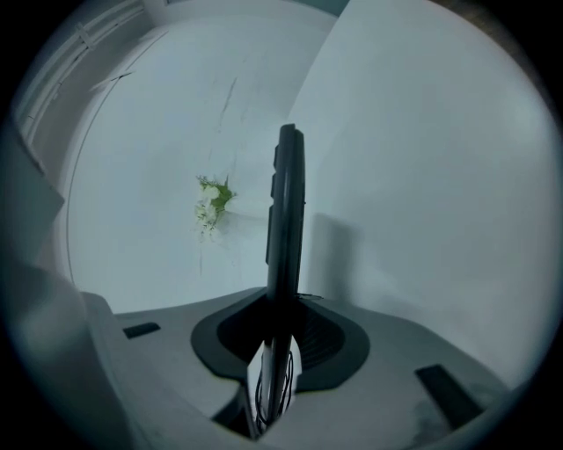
How far is point 266,198 from me, looking through this camera, in centimeters? Number only.
55.5
Can you tell how far point 174,203 is from the camera, in centimeters? Number only.
46.8
Distance from point 266,198 to point 351,191, in centimeters? Number only.
42.7
Please give distance of point 184,177 from point 174,203. I need it in centimeters. Number only.
12.0
